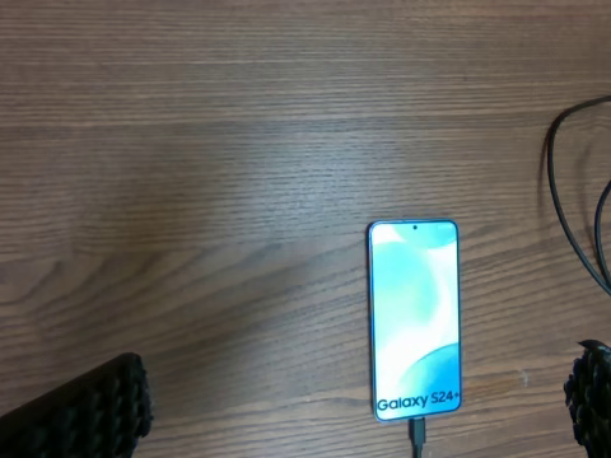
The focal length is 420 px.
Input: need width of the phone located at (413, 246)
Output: 7.4 cm
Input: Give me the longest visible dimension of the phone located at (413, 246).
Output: 15.7 cm
